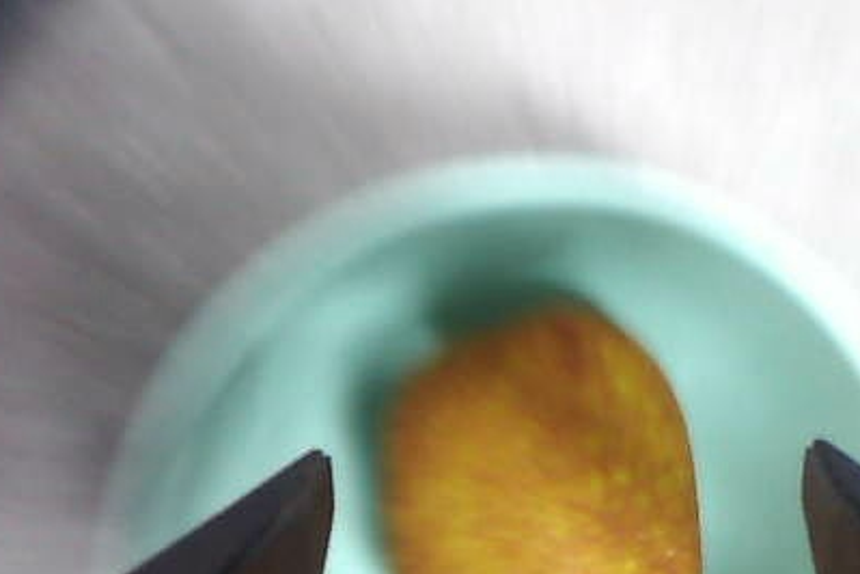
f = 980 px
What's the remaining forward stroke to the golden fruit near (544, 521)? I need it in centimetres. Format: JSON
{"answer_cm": 2.2}
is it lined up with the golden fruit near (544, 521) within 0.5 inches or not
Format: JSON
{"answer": false}
